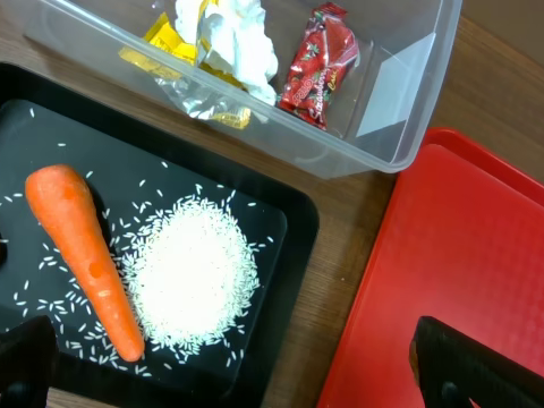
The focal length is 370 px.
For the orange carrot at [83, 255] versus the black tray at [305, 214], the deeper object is the black tray.
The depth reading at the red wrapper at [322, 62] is 33 centimetres.
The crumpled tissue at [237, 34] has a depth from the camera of 29 centimetres.
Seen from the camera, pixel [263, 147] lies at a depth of 32 centimetres.
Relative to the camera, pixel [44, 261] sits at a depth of 26 centimetres.
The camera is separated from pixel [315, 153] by 28 centimetres.
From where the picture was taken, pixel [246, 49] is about 29 centimetres away.
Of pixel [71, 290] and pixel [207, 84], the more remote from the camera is pixel [71, 290].
